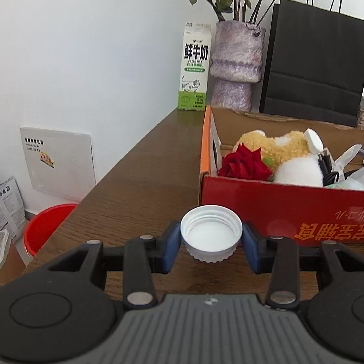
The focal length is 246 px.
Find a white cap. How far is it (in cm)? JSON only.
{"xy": [210, 237], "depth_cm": 13.7}
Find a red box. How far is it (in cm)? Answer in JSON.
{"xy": [312, 209], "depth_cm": 18.7}
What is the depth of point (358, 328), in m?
0.04
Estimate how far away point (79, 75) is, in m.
0.72
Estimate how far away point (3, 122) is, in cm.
84.8
